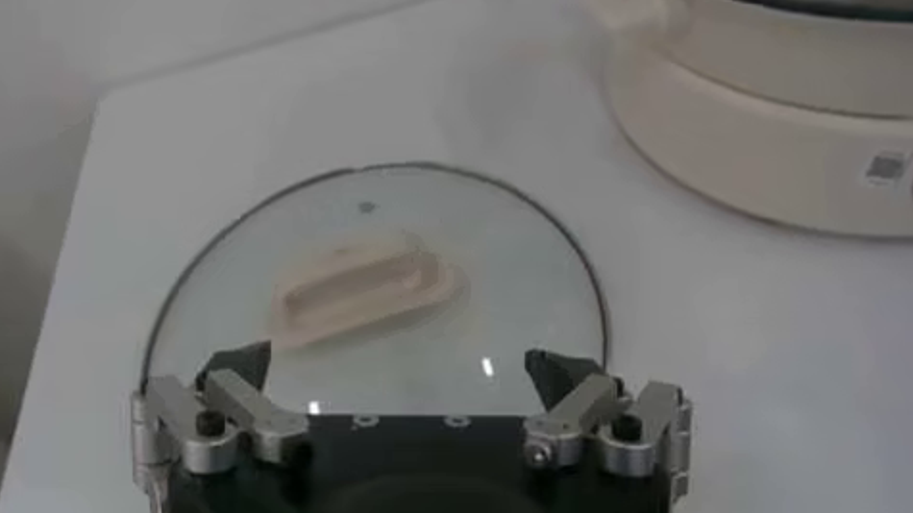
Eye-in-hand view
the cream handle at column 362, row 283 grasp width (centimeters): 4.5
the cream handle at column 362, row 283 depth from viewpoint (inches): 14.2
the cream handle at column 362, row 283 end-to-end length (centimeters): 10.1
